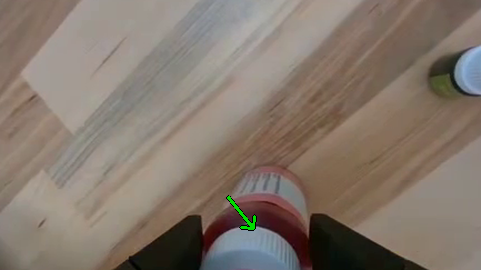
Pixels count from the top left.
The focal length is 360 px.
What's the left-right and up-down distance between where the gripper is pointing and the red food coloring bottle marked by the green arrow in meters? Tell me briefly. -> 0.002 meters to the left and 0.007 meters up.
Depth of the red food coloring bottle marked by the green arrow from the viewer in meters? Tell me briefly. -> 0.099 meters.
